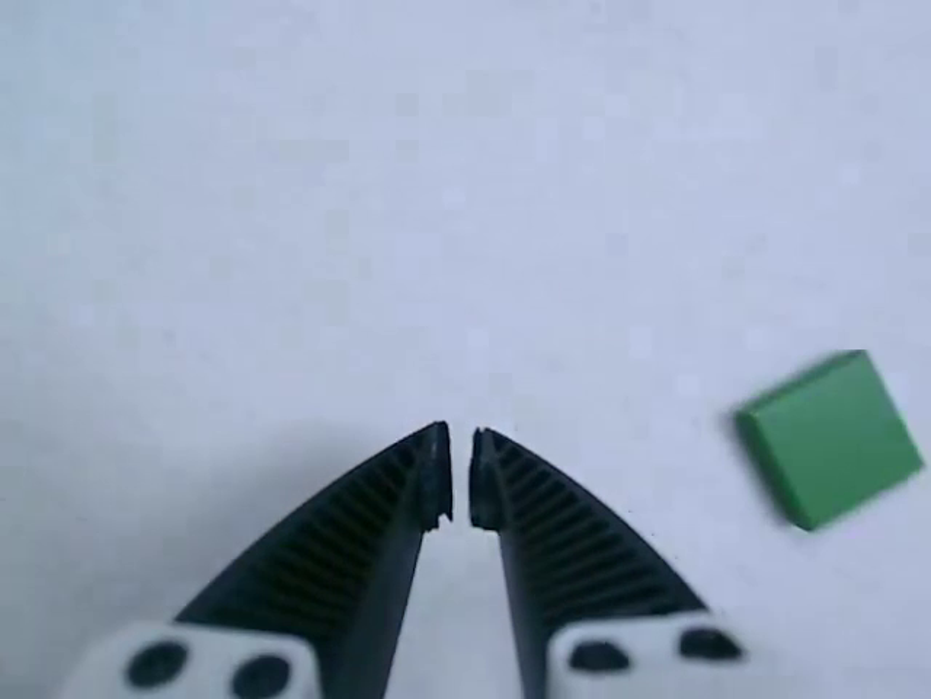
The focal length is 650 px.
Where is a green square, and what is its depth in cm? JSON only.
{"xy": [829, 439], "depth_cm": 17.9}
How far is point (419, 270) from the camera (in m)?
0.17
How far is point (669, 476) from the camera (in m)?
0.18
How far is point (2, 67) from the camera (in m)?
0.17
